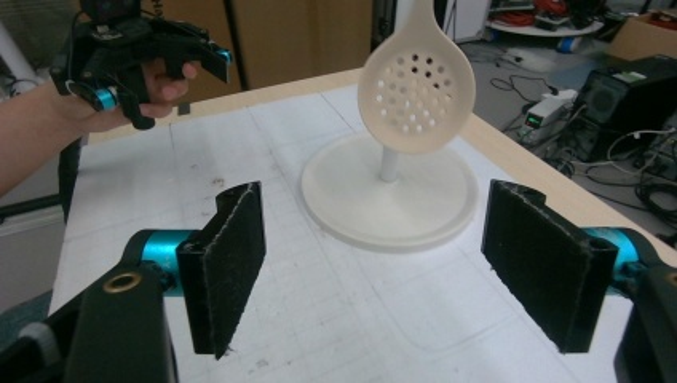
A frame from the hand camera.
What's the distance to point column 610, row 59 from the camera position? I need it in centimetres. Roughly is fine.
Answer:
220
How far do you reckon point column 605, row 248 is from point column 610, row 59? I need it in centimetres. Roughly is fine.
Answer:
286
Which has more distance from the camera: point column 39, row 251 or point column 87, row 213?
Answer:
point column 39, row 251
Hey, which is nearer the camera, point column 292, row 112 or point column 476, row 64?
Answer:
point column 292, row 112
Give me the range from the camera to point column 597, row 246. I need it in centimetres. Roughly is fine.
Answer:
7
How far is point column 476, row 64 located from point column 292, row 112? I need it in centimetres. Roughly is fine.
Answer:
213
